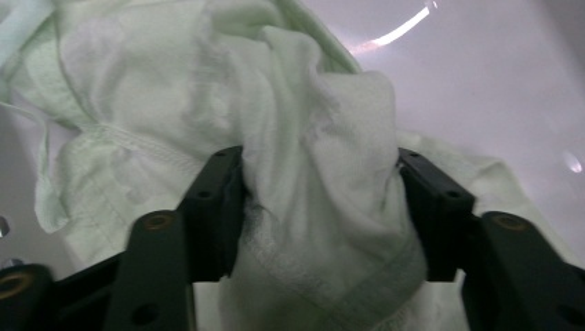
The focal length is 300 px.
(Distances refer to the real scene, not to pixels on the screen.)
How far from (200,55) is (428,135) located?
8.2cm

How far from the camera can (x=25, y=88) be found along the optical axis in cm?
9.7

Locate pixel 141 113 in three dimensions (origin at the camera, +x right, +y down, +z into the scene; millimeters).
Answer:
(-49, -17, 97)

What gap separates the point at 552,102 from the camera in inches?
4.19

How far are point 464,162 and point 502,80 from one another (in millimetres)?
41

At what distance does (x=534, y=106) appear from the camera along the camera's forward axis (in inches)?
4.21

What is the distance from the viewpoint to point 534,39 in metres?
0.108

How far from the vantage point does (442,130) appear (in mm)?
109

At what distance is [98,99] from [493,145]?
137 mm

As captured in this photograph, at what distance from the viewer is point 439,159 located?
0.311 feet

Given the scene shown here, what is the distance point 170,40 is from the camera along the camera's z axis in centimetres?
9.5

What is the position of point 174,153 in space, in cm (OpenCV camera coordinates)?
(-3.8, -0.4, 9.8)

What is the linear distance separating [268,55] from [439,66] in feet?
0.211

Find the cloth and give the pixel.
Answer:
(318, 159)

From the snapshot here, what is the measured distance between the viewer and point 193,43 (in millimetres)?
95
